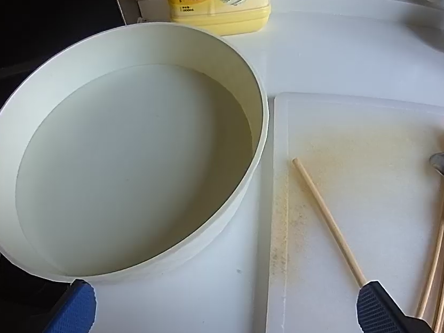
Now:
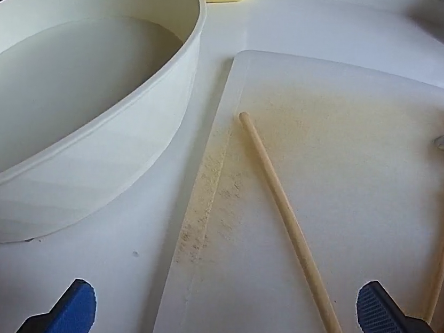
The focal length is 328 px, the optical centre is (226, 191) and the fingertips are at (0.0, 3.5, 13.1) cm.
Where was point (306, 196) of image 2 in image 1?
[346, 217]
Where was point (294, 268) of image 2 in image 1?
[345, 268]
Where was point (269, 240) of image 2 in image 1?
[327, 250]
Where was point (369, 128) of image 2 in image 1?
[382, 156]
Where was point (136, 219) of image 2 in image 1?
[232, 246]
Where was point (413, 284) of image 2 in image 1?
[416, 268]
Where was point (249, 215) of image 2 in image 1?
[312, 235]
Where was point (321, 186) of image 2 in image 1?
[355, 208]
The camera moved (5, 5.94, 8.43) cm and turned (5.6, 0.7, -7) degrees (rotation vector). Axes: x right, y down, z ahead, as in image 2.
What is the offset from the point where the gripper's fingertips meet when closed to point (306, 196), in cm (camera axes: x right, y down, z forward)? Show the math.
Match in image 1: (346, 217)
Lens distortion: small
Without the rotation = (346, 217) rotated by (-5.6, -0.7, 7) degrees = (337, 264)
Disparity in y = 264 − 196 = 68 px
Pixels from centre = 264 − 191 = 73 px
Depth = (focal length × move down − pixels from centre × move ahead) ÷ disparity = (328 × 5.94 − 73 × 8.43) ÷ 68 = (1948.32 − 615.39) ÷ 68 = 1332.93 ÷ 68 = 19.6 cm
Right of the camera = (x − centre x) × depth ÷ focal length = (306 − 226) × 19.6 ÷ 328 = 4.8 cm
Down from the camera = (y − centre y) × depth ÷ focal length = (196 − 191) × 19.6 ÷ 328 = 0.3 cm
From the fingertips = (right, down, depth) − fingertips = (4.8, 0.3, 19.6) − (0.0, 3.5, 13.1) = (4.8, -3.2, 6.5) cm
Between the fingers? no
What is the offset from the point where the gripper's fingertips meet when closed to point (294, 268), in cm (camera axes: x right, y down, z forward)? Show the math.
Match in image 1: (345, 268)
Lens distortion: too large to triangulate
Depth by eye ≈ 16.4 cm
Right of the camera ≈ 3.5 cm
Down from the camera ≈ 4.0 cm
From the fingertips = (right, down, depth) − fingertips = (3.5, 4.0, 16.4) − (0.0, 3.5, 13.1) = (3.5, 0.5, 3.3) cm
Between the fingers? no
